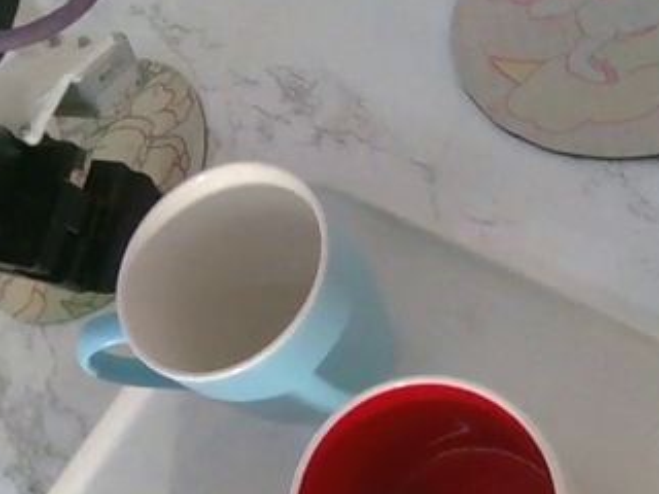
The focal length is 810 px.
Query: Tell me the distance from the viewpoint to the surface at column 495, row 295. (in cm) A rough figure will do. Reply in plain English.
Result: About 35 centimetres from the camera.
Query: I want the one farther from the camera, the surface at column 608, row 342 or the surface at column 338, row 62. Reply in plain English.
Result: I'd go with the surface at column 338, row 62.
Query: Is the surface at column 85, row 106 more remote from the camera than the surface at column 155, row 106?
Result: No.
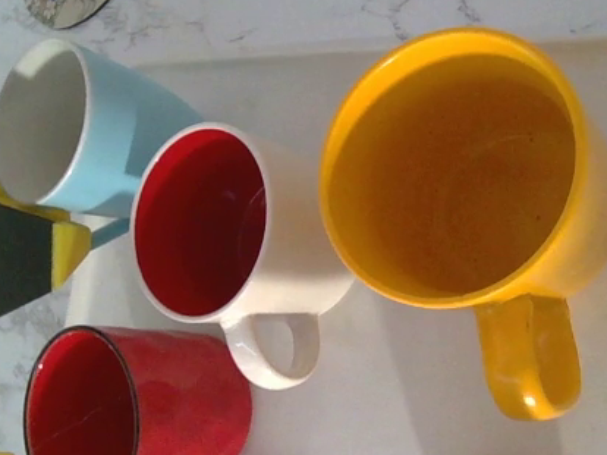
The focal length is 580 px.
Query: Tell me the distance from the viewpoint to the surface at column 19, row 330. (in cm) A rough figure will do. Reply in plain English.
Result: About 46 centimetres from the camera.
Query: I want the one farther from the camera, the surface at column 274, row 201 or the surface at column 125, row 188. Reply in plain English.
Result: I'd go with the surface at column 125, row 188.
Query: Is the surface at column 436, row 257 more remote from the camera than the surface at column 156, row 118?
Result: No.
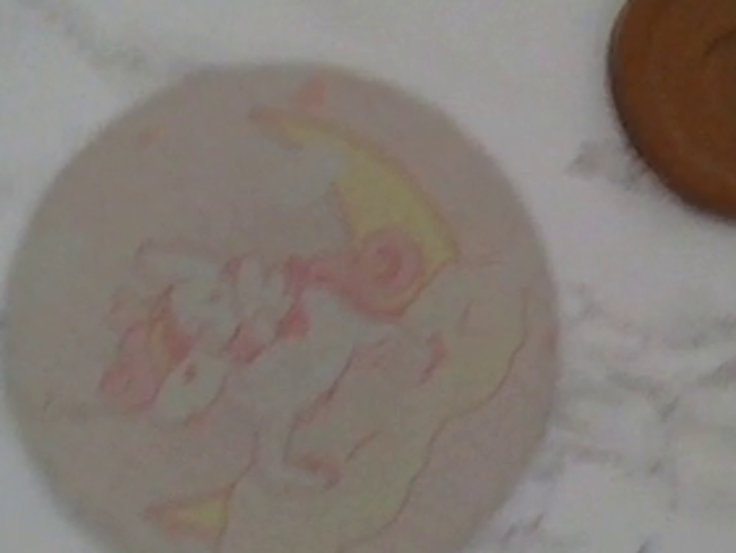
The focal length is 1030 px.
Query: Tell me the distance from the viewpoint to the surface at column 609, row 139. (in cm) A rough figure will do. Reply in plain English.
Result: About 37 centimetres from the camera.
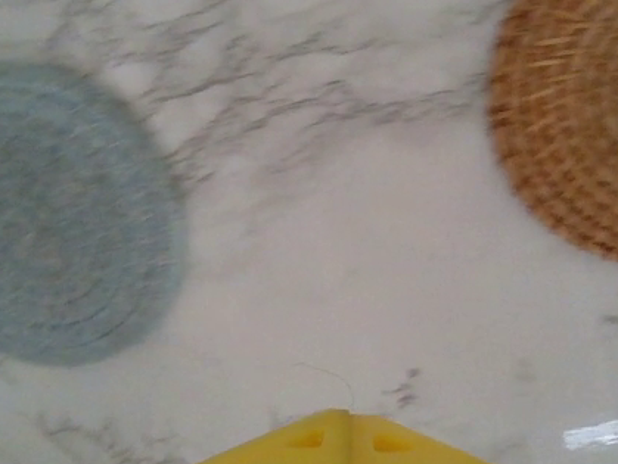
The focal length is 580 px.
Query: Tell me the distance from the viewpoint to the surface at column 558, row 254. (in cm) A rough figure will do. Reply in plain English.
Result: About 18 centimetres from the camera.
